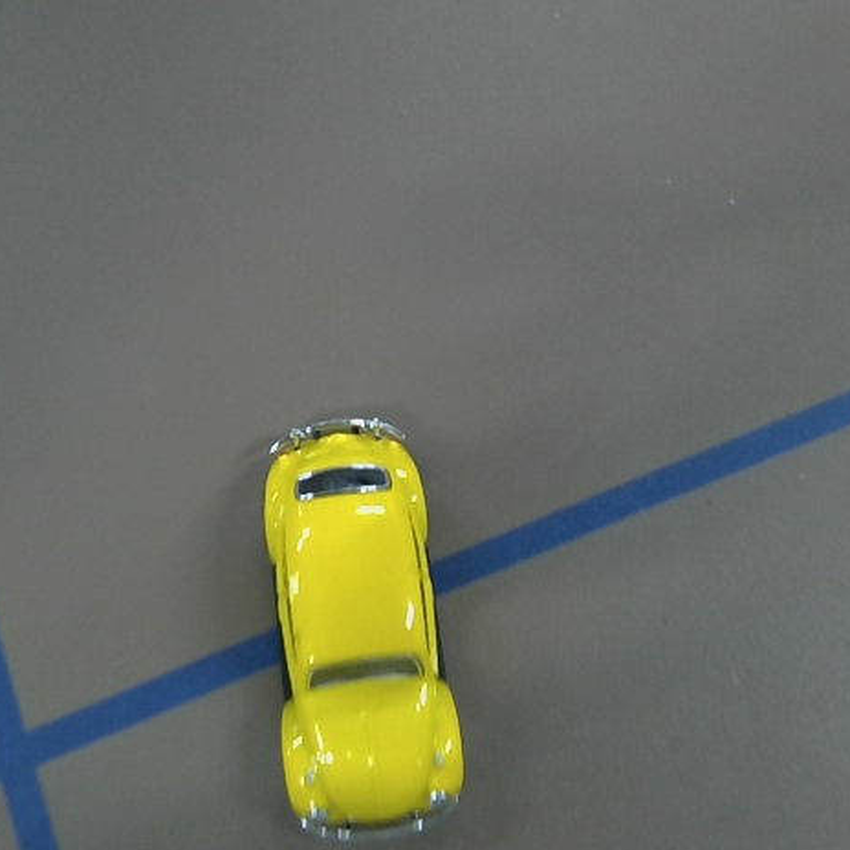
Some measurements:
need width of the car 4.2 centimetres
longest dimension the car 11.7 centimetres
